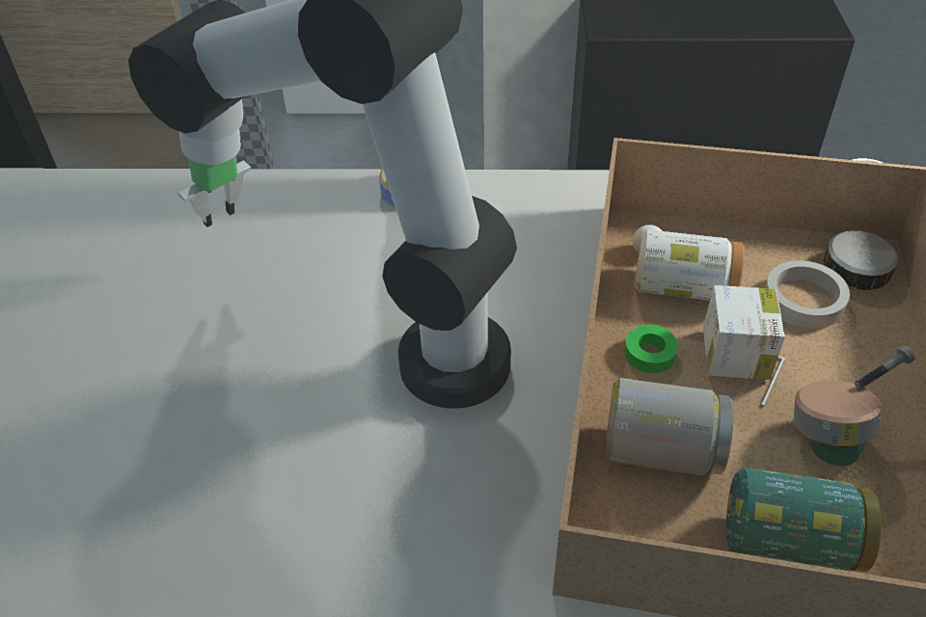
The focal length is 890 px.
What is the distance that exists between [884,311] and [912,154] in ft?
6.731

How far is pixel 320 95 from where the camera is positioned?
10.047 ft

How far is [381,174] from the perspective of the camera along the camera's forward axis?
1.283 m

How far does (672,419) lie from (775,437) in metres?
0.160

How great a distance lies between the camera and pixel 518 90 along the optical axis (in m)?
2.622

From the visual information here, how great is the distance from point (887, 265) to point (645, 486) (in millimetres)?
455

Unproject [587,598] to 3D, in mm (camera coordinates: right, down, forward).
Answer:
(119, 277, 849)

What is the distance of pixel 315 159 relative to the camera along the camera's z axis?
9.602 ft

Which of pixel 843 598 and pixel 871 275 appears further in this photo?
pixel 871 275

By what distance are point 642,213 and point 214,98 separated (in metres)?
0.618

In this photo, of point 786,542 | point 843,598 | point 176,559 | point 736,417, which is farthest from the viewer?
point 736,417

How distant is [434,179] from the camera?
2.763 ft

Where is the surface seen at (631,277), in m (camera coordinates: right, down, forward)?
(0.220, -0.041, 1.165)

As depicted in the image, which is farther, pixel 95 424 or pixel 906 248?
pixel 906 248

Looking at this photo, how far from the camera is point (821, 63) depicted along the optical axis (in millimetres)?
2247

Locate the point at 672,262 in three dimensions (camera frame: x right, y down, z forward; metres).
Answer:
(0.256, -0.056, 1.083)

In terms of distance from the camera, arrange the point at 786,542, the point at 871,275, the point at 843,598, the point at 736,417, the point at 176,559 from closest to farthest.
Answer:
the point at 843,598 < the point at 786,542 < the point at 176,559 < the point at 736,417 < the point at 871,275

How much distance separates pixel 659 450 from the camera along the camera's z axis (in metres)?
0.900

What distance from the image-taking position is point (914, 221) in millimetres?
1149

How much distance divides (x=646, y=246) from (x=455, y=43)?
254.6cm

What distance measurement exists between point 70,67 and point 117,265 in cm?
214.6

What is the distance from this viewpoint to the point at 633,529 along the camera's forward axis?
903 mm
